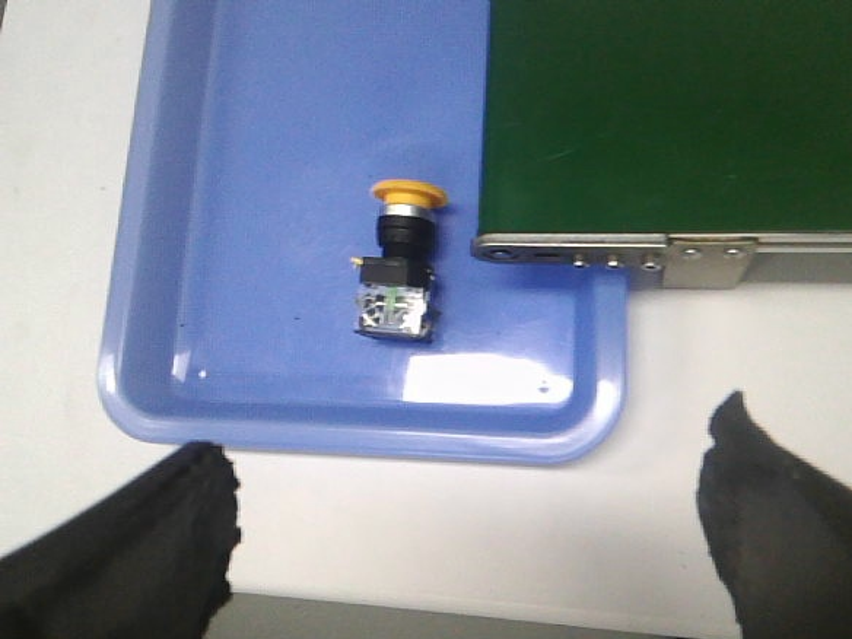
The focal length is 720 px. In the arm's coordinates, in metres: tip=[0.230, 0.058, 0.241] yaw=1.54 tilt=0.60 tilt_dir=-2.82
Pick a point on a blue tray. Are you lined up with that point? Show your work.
Blue tray: at (280, 105)
Spot straight below the gripper: (565, 489)
Error right in the picture ~ -0.162 m
Error up in the picture ~ 0.209 m
Picture right, in the arm's axes = (cos(yaw), sin(yaw)) = (cos(1.54), sin(1.54)) = (0.031, 1.000)
Picture up, in the arm's axes = (-sin(yaw), cos(yaw)) = (-1.000, 0.031)
Move = error right * picture right + error up * picture up = -0.162 * (0.031, 1.000) + 0.209 * (-1.000, 0.031) = (-0.214, -0.156) m
New position = tip + move = (0.230, 0.058) + (-0.214, -0.156) = (0.016, -0.098) m
Length of the move = sqrt((-0.214)**2 + (-0.156)**2) = 0.265 m
Lined up (within 0.02 m)? 0.265 >= 0.02, so no
